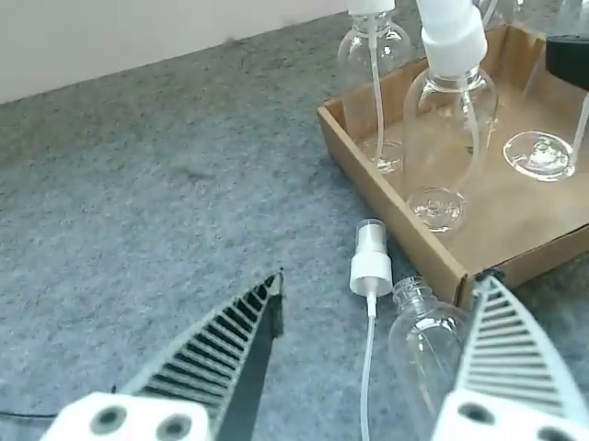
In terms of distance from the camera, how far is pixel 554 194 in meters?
0.25

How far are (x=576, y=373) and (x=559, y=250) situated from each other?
5.7 cm

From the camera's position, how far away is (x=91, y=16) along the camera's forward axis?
407 mm

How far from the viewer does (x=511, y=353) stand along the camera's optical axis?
0.288 feet

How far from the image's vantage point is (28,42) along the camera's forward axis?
0.42m

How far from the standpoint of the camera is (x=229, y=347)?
0.329 feet

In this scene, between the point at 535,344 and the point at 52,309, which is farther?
the point at 52,309

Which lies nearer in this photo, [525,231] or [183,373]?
[183,373]

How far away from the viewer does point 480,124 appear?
194 mm

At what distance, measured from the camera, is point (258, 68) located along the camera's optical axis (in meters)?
0.40

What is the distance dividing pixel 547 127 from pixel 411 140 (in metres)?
0.13

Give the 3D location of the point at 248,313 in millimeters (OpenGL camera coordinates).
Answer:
(-13, -26, -114)

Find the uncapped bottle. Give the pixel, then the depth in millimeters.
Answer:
(429, 340), 208 millimeters

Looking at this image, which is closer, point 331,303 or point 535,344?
point 535,344

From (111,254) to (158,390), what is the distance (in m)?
0.23

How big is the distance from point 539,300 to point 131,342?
0.743ft

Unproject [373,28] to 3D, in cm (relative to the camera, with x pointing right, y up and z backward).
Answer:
(4.0, 9.6, -21.1)

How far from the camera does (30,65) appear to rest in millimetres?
435
